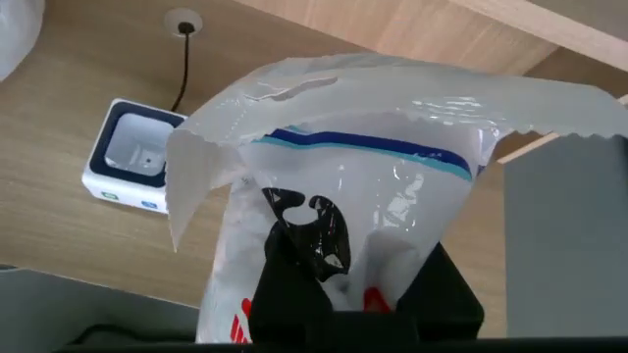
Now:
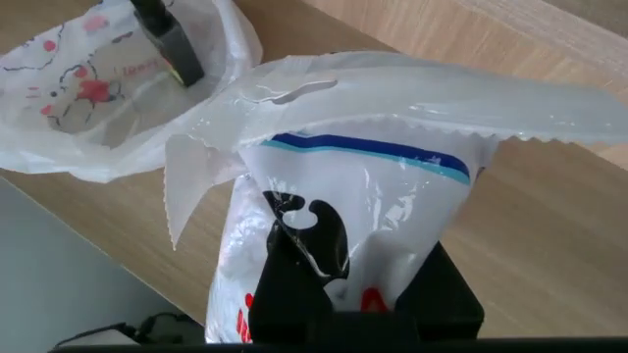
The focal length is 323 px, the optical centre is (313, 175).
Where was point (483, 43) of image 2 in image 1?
out of view
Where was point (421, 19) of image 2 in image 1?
out of view
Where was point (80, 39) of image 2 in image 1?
out of view
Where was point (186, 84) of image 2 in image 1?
out of view
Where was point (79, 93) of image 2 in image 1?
out of view
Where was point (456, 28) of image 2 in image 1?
out of view
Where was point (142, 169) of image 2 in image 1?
out of view
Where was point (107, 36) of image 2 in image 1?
out of view
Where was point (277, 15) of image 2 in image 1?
out of view
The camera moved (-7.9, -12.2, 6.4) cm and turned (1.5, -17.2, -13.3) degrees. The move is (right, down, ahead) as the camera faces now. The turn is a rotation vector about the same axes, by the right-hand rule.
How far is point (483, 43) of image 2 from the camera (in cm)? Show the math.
Same point in image 1: out of view, so can't triangulate
Depth ≈ 39.5 cm
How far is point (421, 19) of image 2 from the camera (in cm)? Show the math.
Same point in image 1: out of view, so can't triangulate
Depth ≈ 41.6 cm
